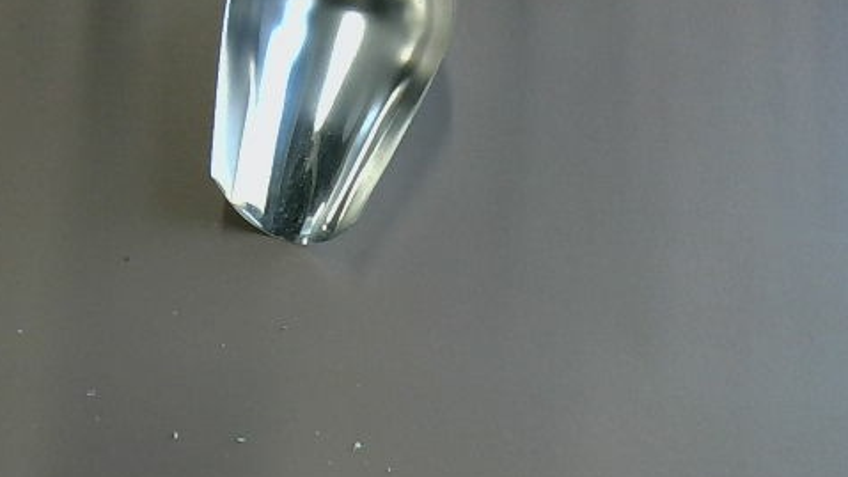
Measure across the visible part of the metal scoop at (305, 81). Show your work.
Actual span ~ 9.0 cm
Edge pixels: (218, 73), (423, 94)
Apparent span = sqrt((423 - 218)**2 + (94 - 73)**2) = 206 px
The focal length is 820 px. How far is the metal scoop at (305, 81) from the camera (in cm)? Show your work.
Depth = focal length * actual span / apparent span = 820 * 9.0 / 206 = 35.8 cm
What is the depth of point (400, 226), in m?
0.379
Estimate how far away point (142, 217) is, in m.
0.377
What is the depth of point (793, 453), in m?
0.372
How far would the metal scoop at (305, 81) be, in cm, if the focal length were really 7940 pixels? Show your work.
Depth = focal length * actual span / apparent span = 7940 * 9.0 / 206 = 346.9 cm
